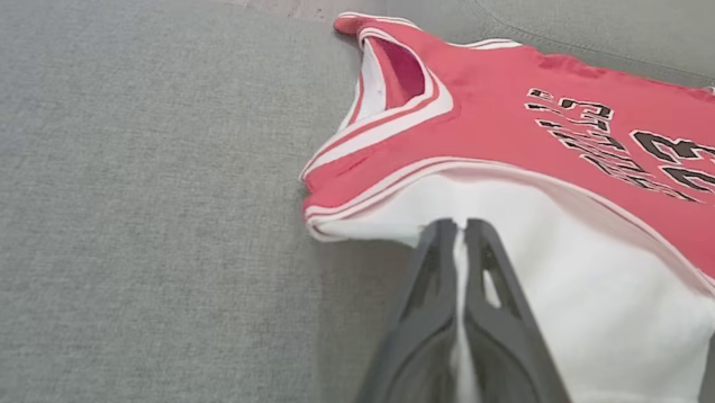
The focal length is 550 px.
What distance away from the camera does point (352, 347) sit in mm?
199

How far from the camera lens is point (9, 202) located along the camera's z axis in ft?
0.739

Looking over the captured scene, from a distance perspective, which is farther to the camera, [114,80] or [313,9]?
[313,9]

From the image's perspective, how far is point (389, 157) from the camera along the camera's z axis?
0.741 feet

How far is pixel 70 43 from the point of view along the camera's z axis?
0.313 metres

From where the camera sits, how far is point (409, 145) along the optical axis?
0.235 meters

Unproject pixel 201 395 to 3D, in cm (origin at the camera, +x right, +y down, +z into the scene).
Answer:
(-4.7, 6.0, 18.2)

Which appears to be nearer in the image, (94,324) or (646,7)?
(94,324)

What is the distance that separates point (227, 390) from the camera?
0.184 m

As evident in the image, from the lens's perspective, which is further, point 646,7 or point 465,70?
point 646,7

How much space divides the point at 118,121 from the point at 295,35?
147 millimetres

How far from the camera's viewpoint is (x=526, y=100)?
328 mm

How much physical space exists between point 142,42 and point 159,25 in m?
0.026

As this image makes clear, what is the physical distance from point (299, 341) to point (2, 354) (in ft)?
0.287

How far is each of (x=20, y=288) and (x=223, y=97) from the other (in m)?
0.132

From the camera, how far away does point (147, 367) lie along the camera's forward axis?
18.6 cm

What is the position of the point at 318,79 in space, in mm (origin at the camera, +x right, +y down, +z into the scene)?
(-22, -71, 327)
